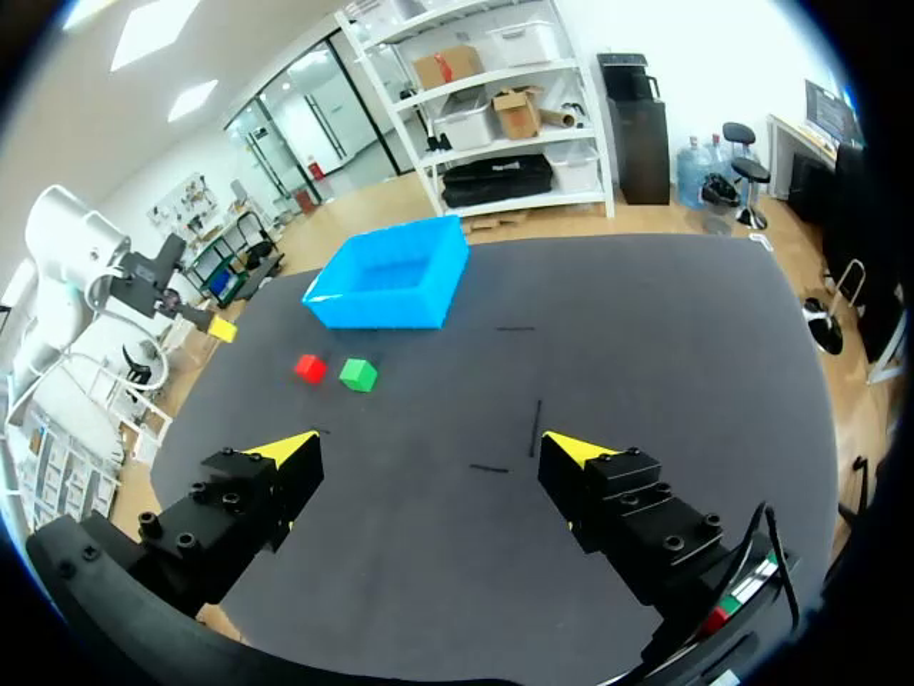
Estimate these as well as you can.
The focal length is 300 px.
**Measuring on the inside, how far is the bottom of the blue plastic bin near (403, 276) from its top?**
7.0 cm

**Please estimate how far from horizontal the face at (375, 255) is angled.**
83 deg

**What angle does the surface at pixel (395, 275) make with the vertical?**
88 deg

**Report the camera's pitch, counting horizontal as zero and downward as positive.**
47 deg

